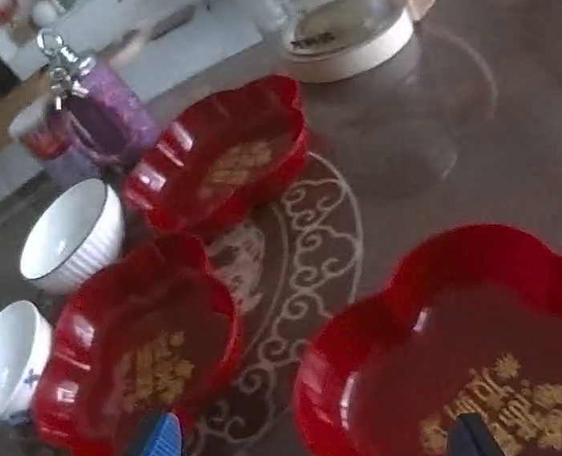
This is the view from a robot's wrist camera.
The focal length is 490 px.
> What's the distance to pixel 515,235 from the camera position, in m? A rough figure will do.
0.23
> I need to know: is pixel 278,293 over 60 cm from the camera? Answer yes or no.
No.
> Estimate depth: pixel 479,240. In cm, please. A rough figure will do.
24
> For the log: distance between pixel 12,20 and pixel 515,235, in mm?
3375
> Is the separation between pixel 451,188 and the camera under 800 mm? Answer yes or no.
Yes.
